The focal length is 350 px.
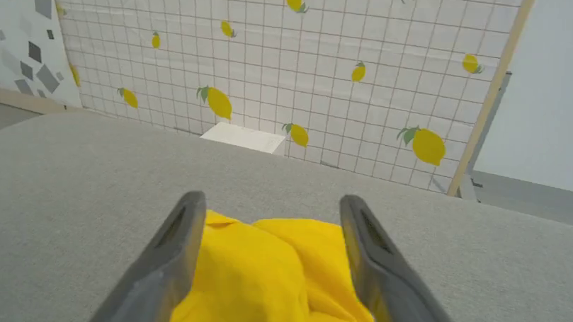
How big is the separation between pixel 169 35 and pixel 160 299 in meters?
1.057

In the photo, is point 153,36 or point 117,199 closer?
point 117,199

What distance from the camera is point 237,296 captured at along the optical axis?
0.175 m

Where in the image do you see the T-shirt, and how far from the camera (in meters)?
[268, 313], 0.163 meters

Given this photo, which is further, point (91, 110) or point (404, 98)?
point (91, 110)

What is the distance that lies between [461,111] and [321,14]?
399 millimetres

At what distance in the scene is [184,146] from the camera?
476 millimetres

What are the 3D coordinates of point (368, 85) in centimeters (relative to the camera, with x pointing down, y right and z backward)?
(-18.6, 20.3, -88.5)

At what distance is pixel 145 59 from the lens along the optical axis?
41.87 inches

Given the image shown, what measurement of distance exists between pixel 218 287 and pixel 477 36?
0.803 m

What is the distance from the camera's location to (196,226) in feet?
0.310

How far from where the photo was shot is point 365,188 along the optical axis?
0.422 meters

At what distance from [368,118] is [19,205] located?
30.75 inches

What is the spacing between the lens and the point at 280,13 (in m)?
0.874

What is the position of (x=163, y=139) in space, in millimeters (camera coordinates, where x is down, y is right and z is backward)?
(-31, -173, -485)

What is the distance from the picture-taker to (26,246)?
0.283 metres

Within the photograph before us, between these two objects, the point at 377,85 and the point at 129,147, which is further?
the point at 377,85

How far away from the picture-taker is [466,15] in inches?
29.83
